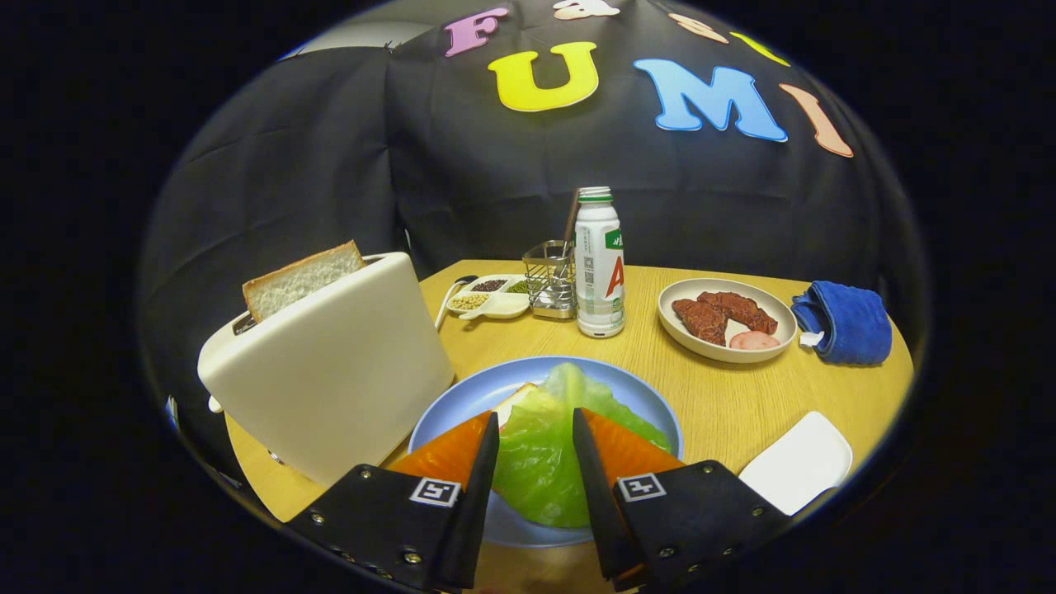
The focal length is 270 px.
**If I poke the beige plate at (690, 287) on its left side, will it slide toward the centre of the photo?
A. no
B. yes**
A

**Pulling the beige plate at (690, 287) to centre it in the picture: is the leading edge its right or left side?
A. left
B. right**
A

